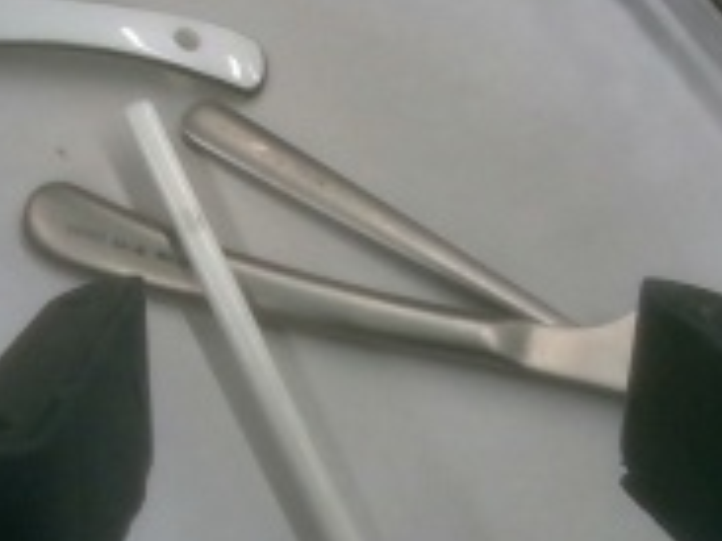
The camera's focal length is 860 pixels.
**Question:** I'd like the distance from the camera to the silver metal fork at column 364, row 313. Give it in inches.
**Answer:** ~7.3 inches

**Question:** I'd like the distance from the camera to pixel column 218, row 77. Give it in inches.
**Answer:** ~8.0 inches

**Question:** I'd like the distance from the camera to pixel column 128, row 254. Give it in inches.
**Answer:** ~7.3 inches

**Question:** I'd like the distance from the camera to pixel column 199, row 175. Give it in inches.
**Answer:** ~7.9 inches

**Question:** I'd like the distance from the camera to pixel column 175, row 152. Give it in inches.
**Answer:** ~8.0 inches

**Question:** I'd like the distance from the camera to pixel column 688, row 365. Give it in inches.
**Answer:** ~3.6 inches

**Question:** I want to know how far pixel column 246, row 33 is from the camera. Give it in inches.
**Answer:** ~8.6 inches

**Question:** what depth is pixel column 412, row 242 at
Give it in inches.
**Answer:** ~7.8 inches

